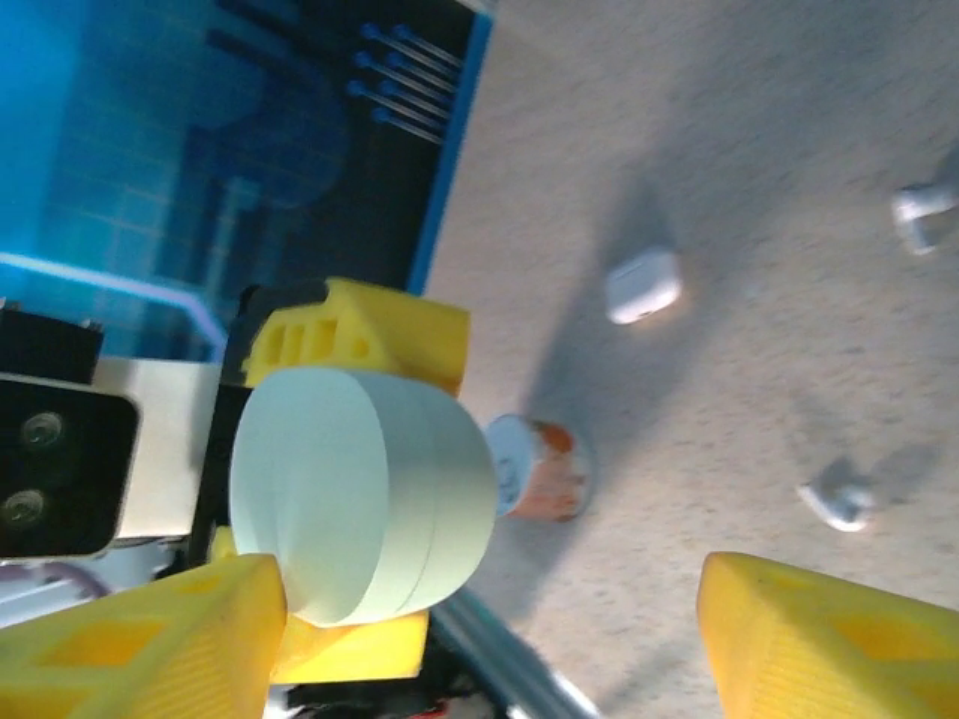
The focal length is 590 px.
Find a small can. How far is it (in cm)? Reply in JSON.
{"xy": [541, 460], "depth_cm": 39.8}
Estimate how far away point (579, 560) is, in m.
0.420
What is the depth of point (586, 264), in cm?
48.3
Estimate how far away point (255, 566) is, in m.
0.084
